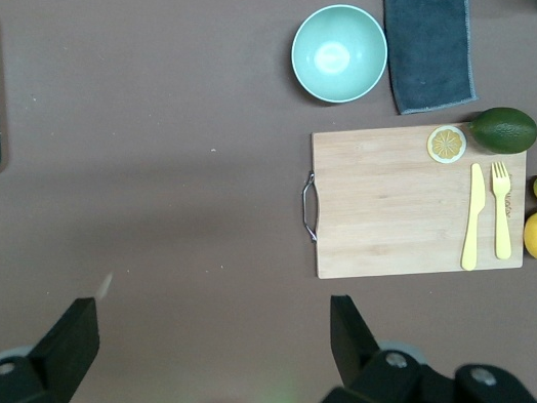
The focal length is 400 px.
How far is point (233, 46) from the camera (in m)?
0.60
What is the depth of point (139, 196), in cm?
63.6
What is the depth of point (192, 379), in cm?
68.0
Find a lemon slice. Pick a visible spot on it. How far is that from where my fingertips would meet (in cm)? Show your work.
Where the fingertips would meet: pixel (214, 303), depth: about 16.4 cm
Lemon slice: pixel (447, 142), depth: about 60.7 cm
Forward = object depth - fingertip depth = 60.7 - 16.4 = 44.3 cm
Right of the fingertips: about 32.8 cm
Down from the fingertips: about -8.5 cm
Straight-line distance = sqrt(forward^2 + right^2 + down^2) = sqrt(44.3^2 + 32.8^2 + (-8.5)^2) = 55.8 cm
